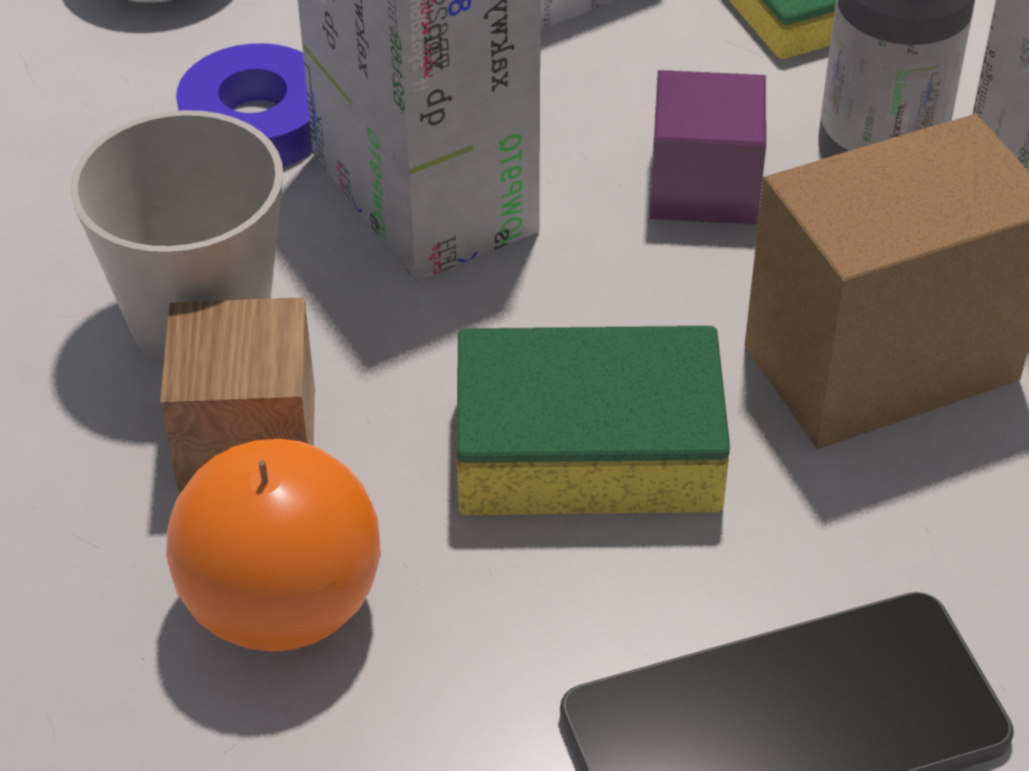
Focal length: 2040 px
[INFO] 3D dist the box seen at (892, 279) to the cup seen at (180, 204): 30.4 cm
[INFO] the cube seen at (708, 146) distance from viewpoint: 87.8 cm
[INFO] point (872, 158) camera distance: 79.5 cm
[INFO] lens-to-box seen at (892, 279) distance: 76.1 cm
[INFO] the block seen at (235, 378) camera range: 77.6 cm
